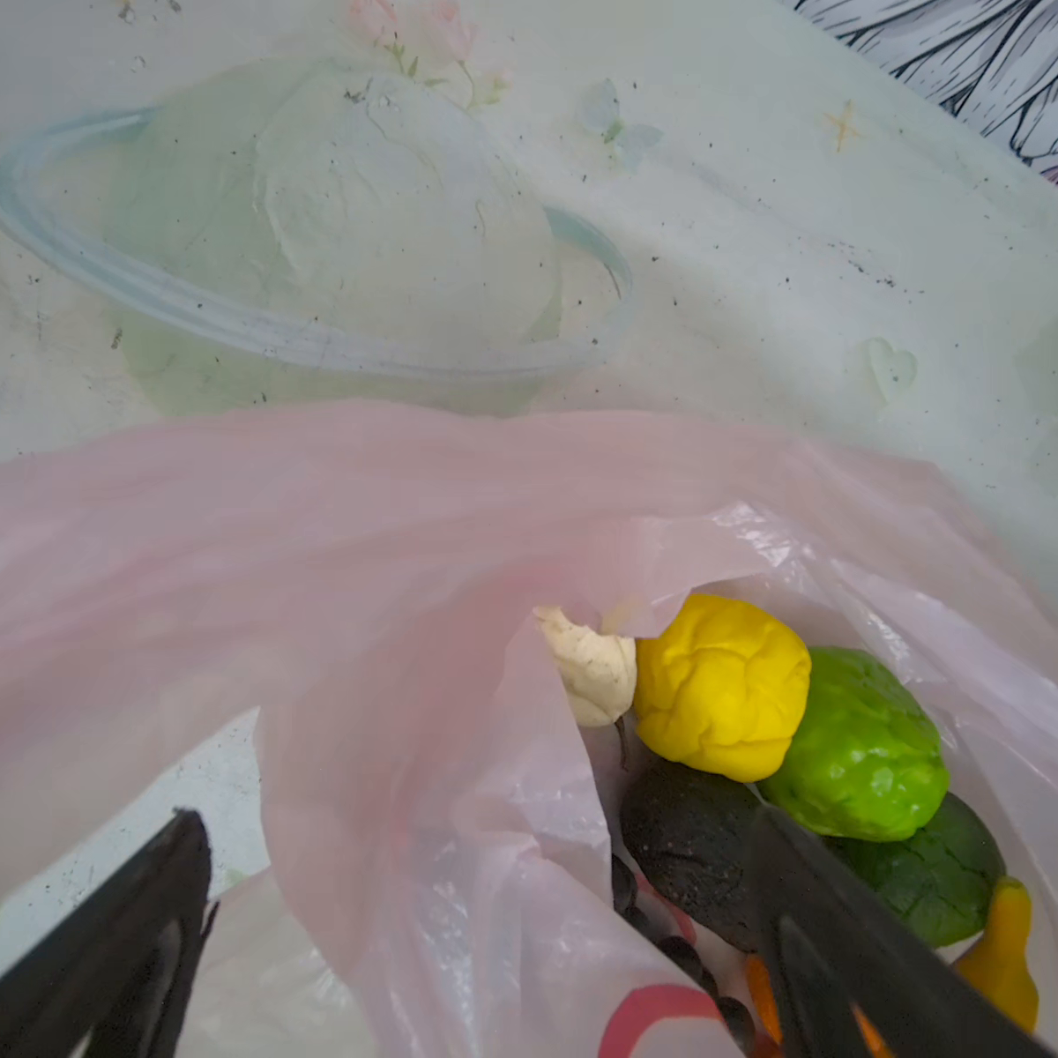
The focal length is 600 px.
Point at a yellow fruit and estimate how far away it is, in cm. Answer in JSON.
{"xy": [724, 670], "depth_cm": 21.4}
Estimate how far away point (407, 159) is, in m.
0.28
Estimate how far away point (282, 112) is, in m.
0.27
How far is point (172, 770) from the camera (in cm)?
22.3
